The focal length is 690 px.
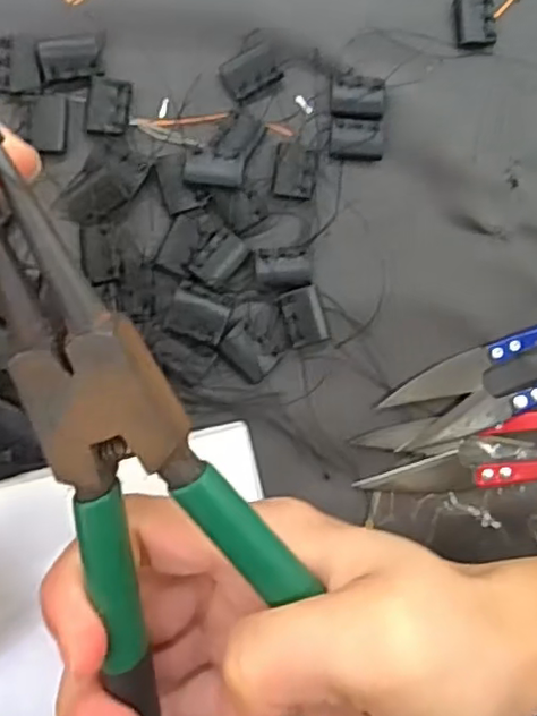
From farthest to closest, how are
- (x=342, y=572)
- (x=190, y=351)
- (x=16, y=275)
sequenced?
(x=190, y=351), (x=342, y=572), (x=16, y=275)

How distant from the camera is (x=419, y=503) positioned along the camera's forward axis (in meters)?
0.25

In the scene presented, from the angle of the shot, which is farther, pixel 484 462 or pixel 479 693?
pixel 484 462

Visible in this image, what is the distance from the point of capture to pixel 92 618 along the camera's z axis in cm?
17.3

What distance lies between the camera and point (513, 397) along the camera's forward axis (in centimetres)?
24.1

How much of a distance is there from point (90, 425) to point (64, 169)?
12.8 centimetres

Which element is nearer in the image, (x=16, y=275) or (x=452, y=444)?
(x=16, y=275)

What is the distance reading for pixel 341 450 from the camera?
24.6 cm

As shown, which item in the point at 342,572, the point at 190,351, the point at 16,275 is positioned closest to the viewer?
the point at 16,275

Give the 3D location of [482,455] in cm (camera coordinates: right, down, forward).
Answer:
(7.8, 3.5, 24.8)

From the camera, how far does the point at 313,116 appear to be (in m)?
0.25

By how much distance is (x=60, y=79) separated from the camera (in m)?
0.24

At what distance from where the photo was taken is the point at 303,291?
242mm

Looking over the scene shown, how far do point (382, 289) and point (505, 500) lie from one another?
88mm

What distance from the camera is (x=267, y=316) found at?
246 mm

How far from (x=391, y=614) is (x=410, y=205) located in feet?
0.48

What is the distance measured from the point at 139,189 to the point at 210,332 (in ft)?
0.19

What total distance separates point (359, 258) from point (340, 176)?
31 mm

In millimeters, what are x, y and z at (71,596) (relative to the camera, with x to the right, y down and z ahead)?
(-44, 54, 174)

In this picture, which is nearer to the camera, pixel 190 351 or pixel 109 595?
pixel 109 595

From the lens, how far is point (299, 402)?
0.24 m

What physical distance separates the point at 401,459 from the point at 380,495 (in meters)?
0.01

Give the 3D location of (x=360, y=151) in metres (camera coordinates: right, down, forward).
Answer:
(0.034, -0.075, 0.241)
